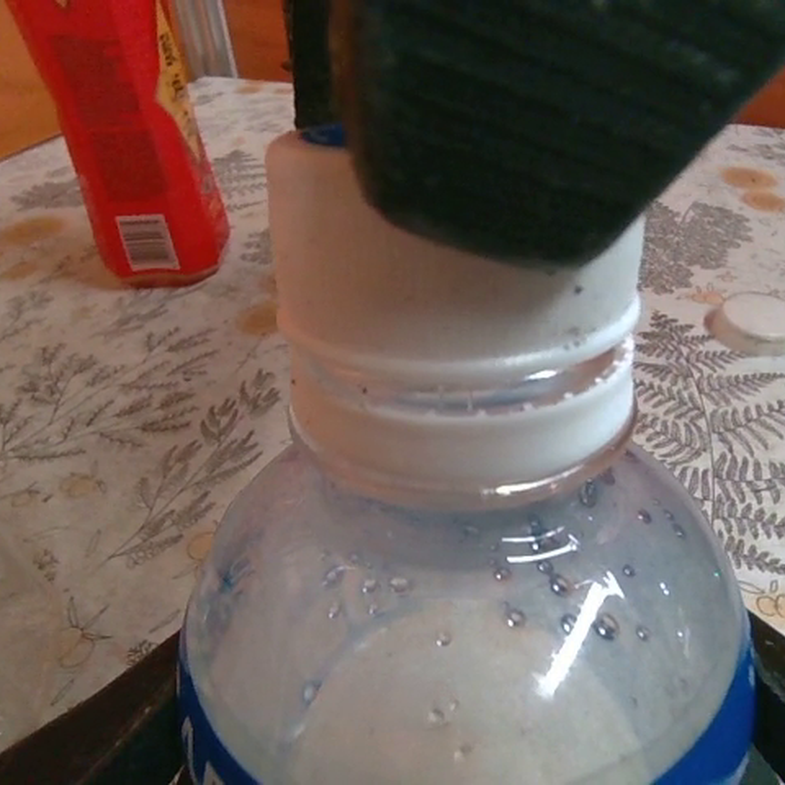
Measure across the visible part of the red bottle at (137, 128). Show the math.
Physical size ≈ 5.9 cm
Endpoints: (69, 153), (187, 110)
Size in pixels = √((187 − 69)² + (153 − 110)²) = 126 px
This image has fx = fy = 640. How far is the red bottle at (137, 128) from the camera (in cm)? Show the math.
Depth = focal length × physical size / size in pixels = 640 × 5.9 / 126 = 30.0 cm
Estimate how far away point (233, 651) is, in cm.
6.3
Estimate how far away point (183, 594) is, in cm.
20.1
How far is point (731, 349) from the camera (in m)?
0.300
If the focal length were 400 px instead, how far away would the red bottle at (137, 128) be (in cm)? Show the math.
Depth = focal length × physical size / size in pixels = 400 × 5.9 / 126 = 18.7 cm
